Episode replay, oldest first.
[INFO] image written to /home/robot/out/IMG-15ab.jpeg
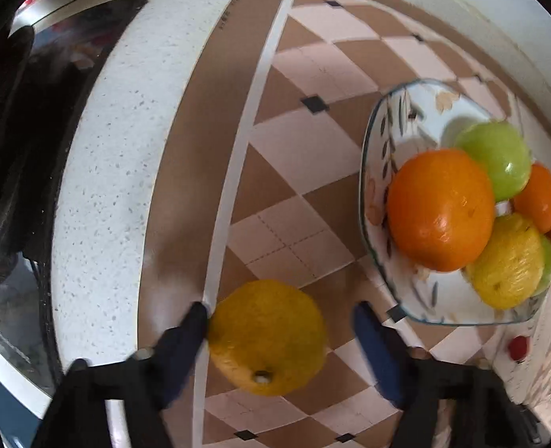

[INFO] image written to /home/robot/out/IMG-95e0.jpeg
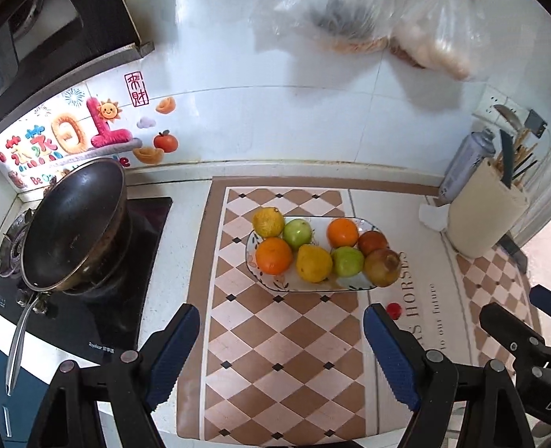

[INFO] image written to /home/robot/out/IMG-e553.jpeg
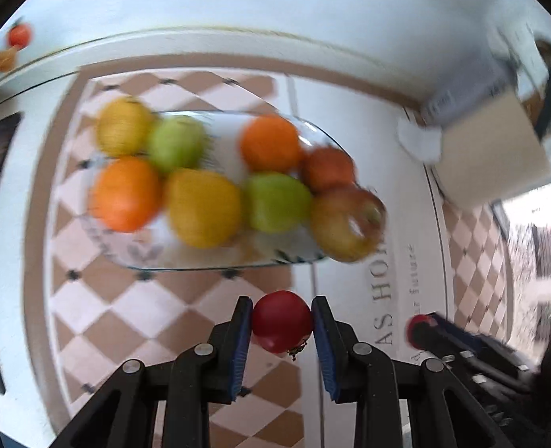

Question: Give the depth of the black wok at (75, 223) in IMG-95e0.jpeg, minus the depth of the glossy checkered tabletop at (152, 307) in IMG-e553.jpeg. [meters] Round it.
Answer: 0.22 meters

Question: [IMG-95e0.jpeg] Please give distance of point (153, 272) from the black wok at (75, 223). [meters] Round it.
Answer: about 0.24 meters

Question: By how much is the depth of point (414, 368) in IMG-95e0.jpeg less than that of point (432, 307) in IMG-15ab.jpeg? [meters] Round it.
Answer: 0.06 meters

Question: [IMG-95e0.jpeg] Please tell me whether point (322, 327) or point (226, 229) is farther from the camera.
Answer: point (226, 229)

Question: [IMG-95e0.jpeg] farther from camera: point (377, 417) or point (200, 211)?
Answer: point (200, 211)

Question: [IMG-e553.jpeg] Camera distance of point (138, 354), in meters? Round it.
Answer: about 0.19 meters

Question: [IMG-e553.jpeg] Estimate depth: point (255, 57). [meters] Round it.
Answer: about 0.30 meters

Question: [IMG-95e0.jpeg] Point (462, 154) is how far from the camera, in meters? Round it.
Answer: about 0.45 meters

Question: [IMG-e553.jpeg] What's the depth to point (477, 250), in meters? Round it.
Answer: about 0.36 meters

